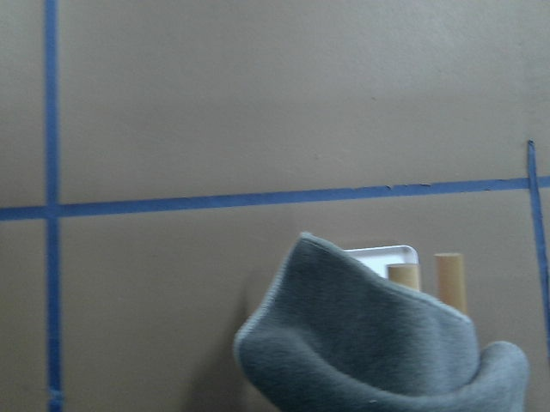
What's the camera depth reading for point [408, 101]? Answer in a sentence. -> From the viewpoint of this photo, point [408, 101] is 34.8 cm away.
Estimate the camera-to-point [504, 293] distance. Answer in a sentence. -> The camera sees point [504, 293] at a depth of 34.4 cm.
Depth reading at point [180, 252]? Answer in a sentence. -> Relative to the camera, point [180, 252] sits at a depth of 31.1 cm.
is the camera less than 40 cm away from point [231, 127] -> yes
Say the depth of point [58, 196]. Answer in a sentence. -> Point [58, 196] lies at roughly 30.3 cm from the camera.
